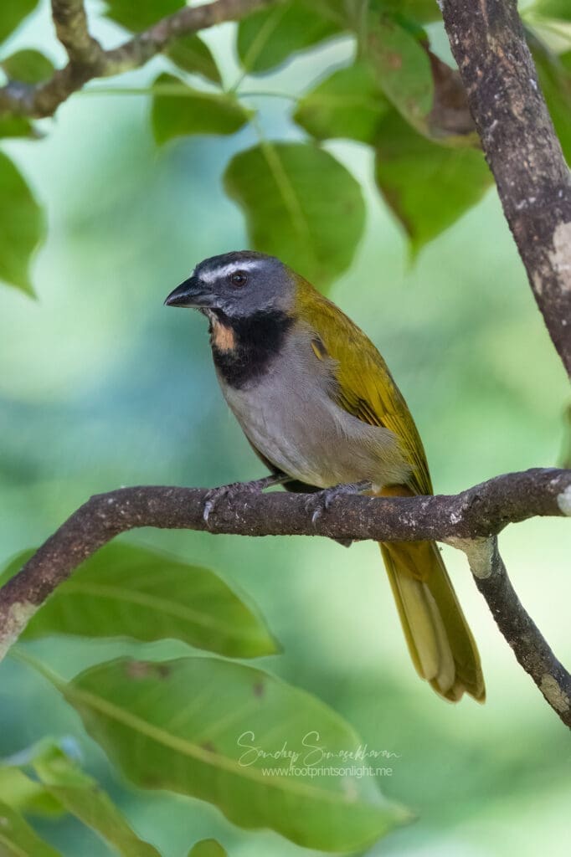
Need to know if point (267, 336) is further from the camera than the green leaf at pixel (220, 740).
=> yes
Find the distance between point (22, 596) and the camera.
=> 654 mm
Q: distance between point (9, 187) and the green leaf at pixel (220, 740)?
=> 263 mm
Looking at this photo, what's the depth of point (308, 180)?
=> 749 mm
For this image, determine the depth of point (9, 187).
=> 730 mm
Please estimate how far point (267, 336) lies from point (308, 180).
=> 85 mm
